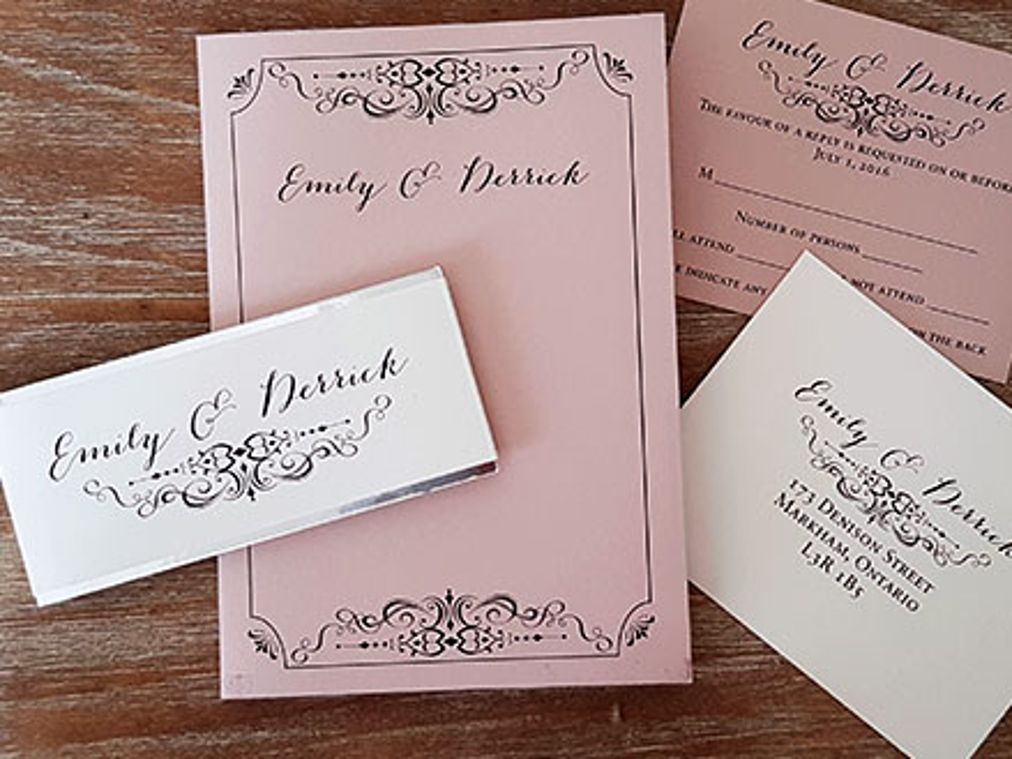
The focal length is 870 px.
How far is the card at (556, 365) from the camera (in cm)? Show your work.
Edges: (454, 23), (450, 691)
Physical span ≈ 19.0 cm
Span in pixels = √((454 − 450)² + (691 − 23)²) = 668 px
Distance from the camera = focal length × physical span ÷ span in pixels = 870 × 19.0 ÷ 668 = 24.7 cm
